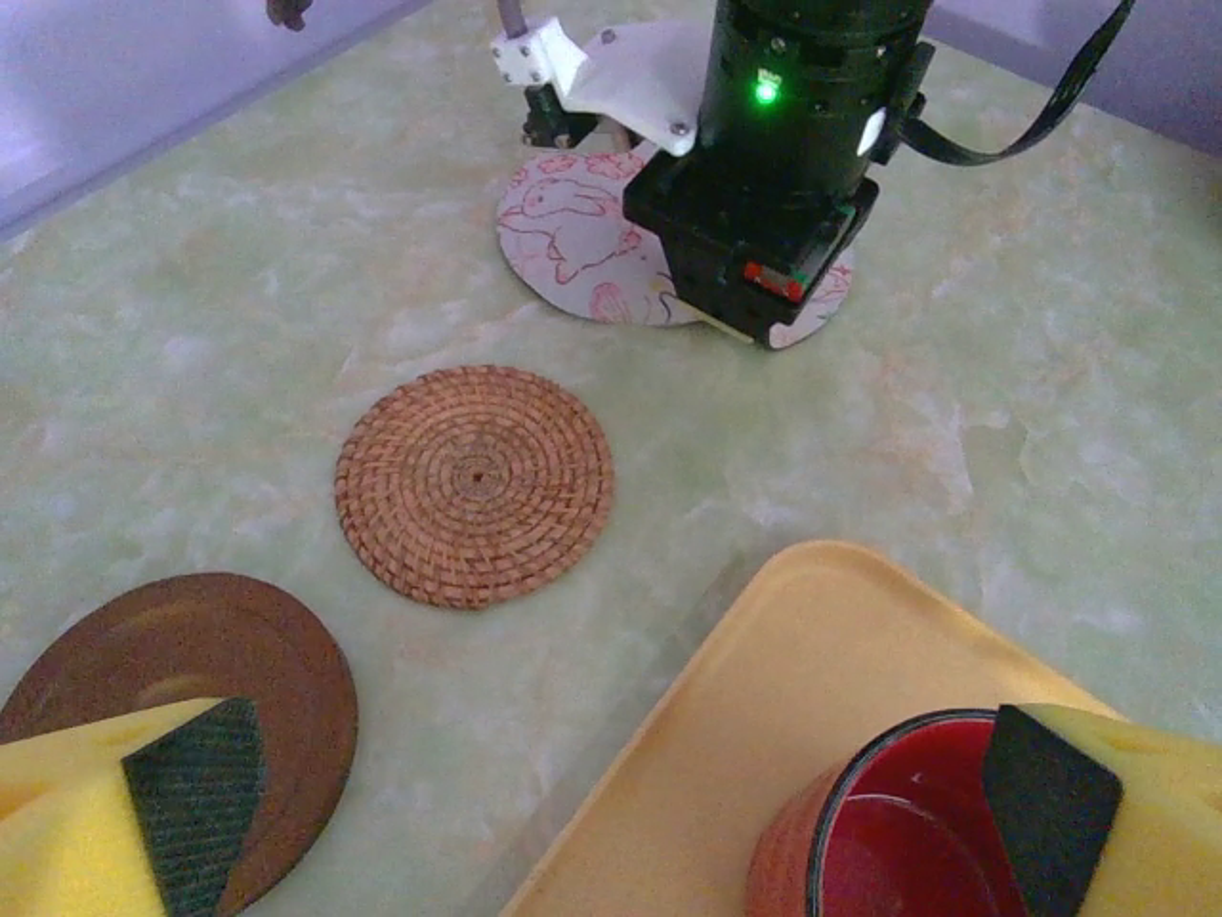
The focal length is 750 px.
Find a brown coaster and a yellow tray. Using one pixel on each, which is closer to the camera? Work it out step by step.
Brown coaster: pixel (478, 476), depth ~ 29.4 cm
Yellow tray: pixel (837, 648), depth ~ 26.6 cm
Comparison: 26.6 < 29.4
Closer: yellow tray
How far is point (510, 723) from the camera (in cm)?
25.0
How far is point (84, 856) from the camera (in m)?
0.069
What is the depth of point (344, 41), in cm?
45.7
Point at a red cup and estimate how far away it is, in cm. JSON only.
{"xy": [892, 835], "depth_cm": 22.9}
